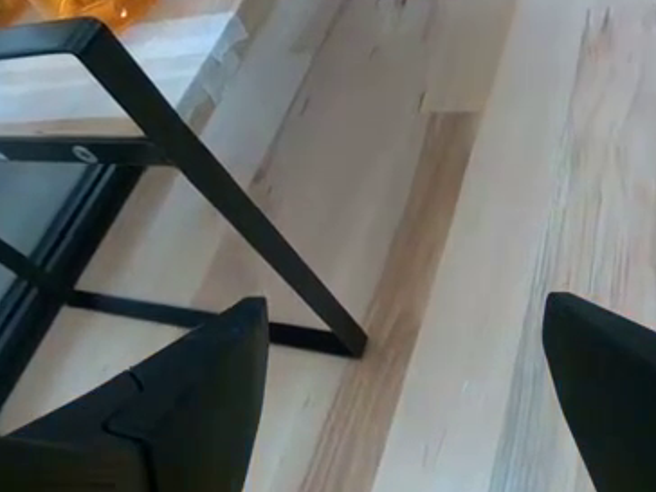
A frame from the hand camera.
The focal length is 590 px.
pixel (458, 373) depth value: 9.5 inches.
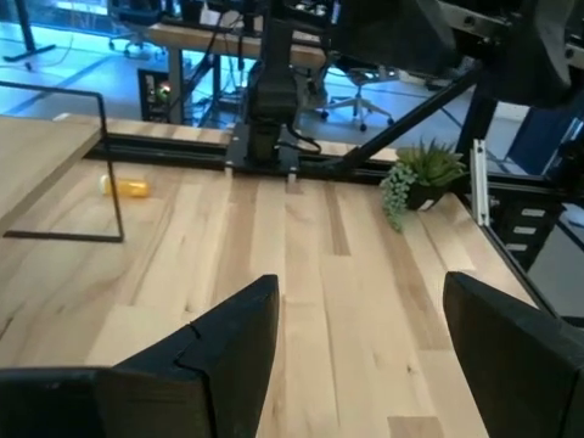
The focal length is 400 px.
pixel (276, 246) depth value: 20.9 inches.
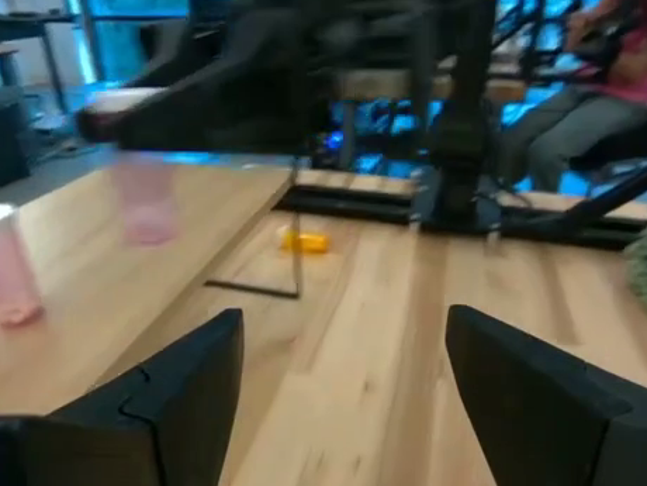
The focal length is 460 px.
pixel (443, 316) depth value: 19.2 inches.
